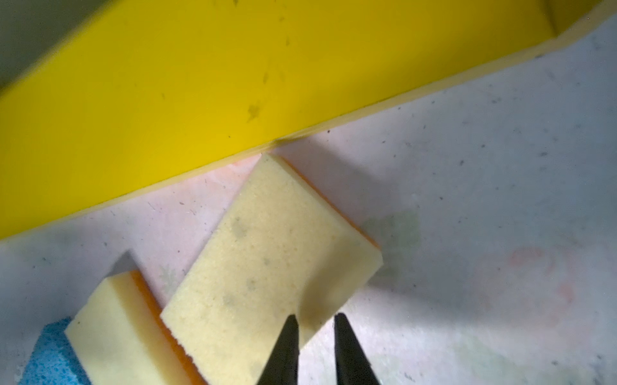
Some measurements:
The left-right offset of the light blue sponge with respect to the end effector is 21 cm left.
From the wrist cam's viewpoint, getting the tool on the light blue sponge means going down.
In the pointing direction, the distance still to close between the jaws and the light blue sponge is 4 cm.
